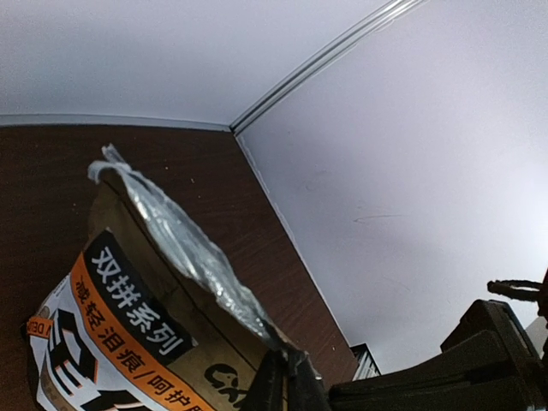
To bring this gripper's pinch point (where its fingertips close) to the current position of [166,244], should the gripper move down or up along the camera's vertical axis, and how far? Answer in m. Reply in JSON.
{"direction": "up", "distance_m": 0.043}

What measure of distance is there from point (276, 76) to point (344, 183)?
31.2 centimetres

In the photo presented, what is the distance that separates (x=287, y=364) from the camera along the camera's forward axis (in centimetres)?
8.3

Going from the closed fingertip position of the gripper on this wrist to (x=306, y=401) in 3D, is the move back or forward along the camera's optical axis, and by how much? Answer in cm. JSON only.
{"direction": "back", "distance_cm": 3.1}

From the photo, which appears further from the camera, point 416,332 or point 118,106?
point 416,332

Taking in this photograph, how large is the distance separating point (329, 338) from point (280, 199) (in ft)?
1.242

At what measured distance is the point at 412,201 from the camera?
617mm

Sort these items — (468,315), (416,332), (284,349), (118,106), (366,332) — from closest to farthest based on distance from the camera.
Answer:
(284,349) → (468,315) → (118,106) → (416,332) → (366,332)

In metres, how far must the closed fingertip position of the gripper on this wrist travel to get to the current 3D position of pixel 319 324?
0.587

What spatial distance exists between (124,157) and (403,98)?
0.593m

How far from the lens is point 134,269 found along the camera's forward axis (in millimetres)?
101

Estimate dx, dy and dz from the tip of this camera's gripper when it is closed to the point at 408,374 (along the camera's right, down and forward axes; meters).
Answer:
(0.049, 0.010, 0.001)

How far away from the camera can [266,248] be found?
2.040 ft

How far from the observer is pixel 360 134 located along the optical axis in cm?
64.8

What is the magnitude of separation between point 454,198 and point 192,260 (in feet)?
2.086

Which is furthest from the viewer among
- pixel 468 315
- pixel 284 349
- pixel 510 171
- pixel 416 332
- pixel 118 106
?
pixel 416 332

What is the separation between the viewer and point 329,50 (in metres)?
0.625

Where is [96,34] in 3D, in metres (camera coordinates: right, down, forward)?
(-0.251, -0.244, 0.284)

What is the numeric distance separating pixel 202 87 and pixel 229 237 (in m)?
0.314

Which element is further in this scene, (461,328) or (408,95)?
(408,95)

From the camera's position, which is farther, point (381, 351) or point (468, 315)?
point (381, 351)

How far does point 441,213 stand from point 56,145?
752 millimetres

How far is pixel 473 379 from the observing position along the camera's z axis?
87 mm

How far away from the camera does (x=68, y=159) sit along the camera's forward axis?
343 mm

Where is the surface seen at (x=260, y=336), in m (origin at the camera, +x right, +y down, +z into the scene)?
(-0.007, 0.043, 0.096)

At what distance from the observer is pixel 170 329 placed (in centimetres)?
10.4

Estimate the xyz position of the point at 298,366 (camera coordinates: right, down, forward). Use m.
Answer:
(0.005, 0.046, 0.079)
